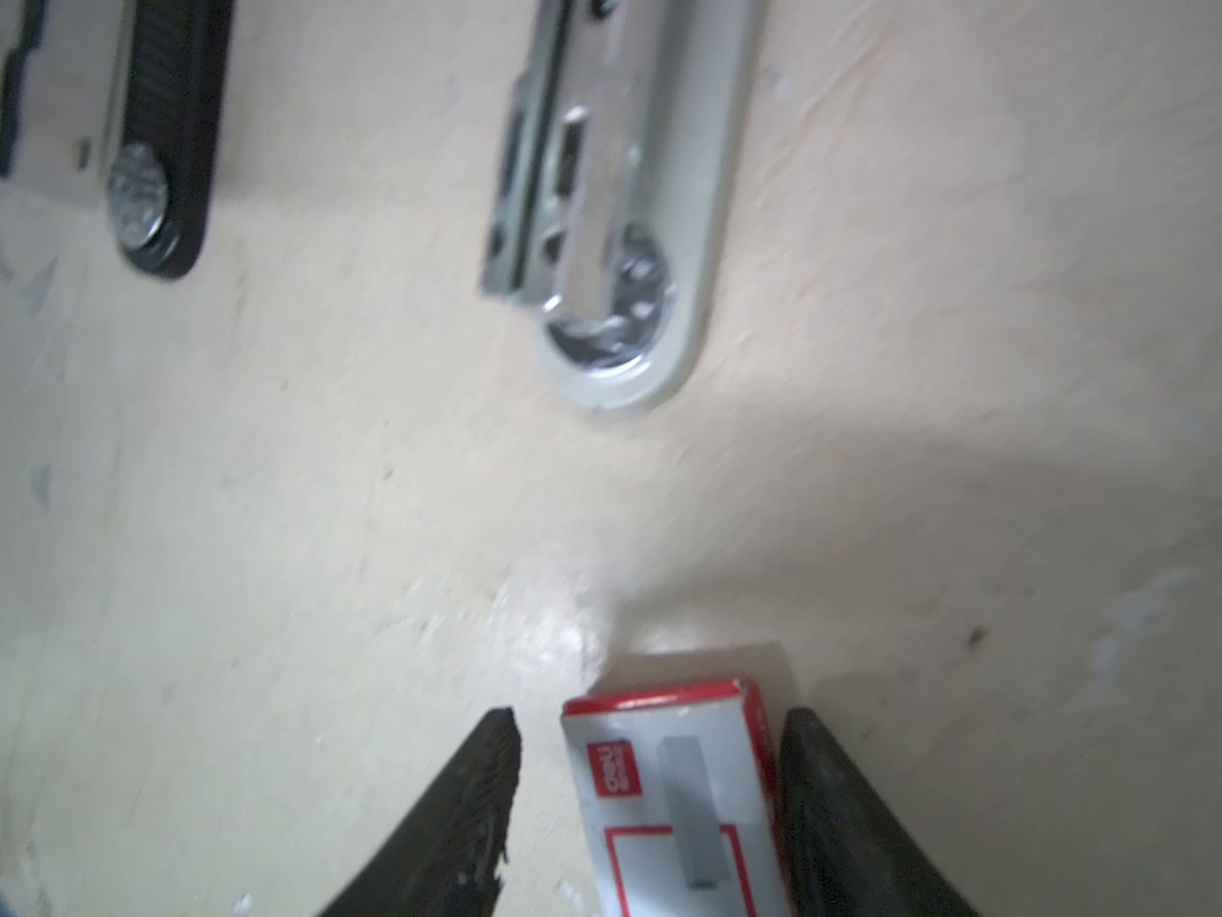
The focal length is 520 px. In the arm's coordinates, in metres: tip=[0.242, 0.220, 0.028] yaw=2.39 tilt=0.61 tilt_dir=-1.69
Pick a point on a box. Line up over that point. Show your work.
Box: pixel (670, 753)
Spot straight below the gripper: (647, 742)
Gap right in the image ≈ 0.004 m
Gap up in the image ≈ -0.002 m
Image right, in the arm's axes = (cos(yaw), sin(yaw)) = (cos(2.39), sin(2.39)) = (-0.731, 0.683)
Image up, in the arm's axes = (-sin(yaw), cos(yaw)) = (-0.683, -0.731)
Move = gap right · image right + gap up · image up = 0.004 · (-0.731, 0.683) + (-0.002) · (-0.683, -0.731) = (-0.002, 0.004) m
Target = tip + move = (0.242, 0.220) + (-0.002, 0.004) = (0.240, 0.224) m
Length of the move = √((-0.002)² + 0.004²) = 0.004 m
Lined up before moving (within 0.02 m)? 0.004 < 0.02, so yes
